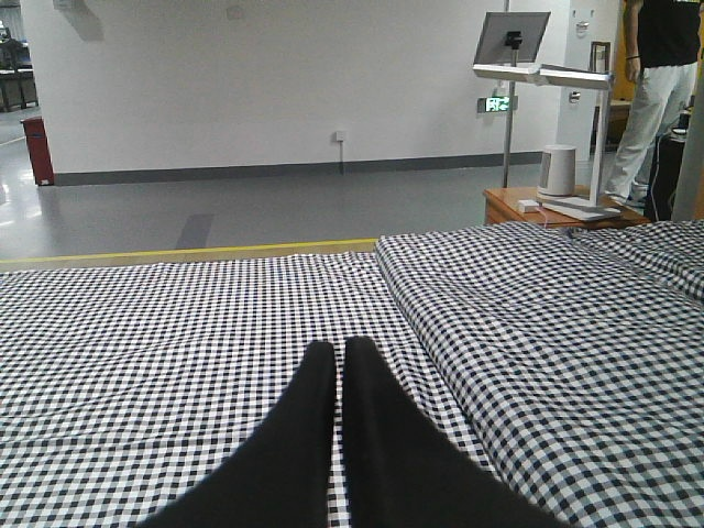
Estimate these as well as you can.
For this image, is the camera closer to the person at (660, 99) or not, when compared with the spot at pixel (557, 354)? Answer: No
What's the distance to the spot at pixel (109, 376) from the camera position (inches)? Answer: Its depth is about 38.0 in.
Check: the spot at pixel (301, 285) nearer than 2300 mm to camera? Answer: Yes
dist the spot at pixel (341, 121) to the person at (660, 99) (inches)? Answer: 91.8 in
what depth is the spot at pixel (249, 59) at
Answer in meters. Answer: Approximately 4.231 m.
